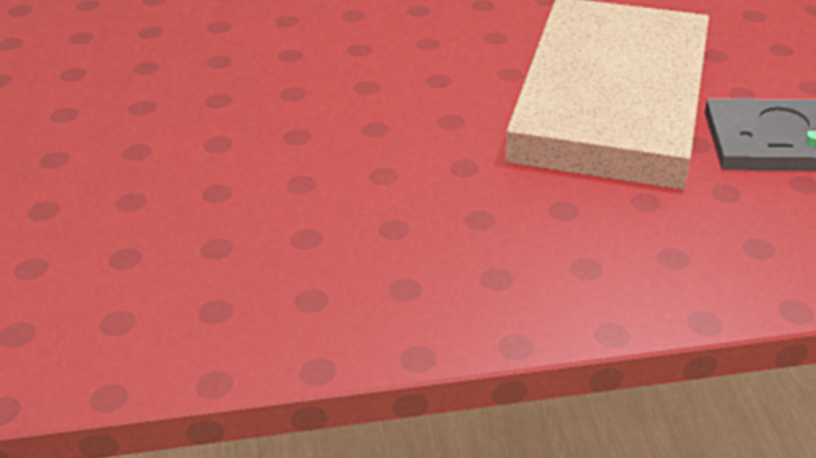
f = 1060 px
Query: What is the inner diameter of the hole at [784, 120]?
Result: 3.7 centimetres.
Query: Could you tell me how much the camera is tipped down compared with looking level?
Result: 41 deg.
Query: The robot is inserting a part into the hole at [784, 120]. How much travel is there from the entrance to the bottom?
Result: 0.4 centimetres.
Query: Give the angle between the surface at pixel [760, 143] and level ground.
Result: 0 deg.
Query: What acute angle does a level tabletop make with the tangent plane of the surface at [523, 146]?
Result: 90 deg.
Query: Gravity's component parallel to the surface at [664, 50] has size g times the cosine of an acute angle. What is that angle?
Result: 90 deg.
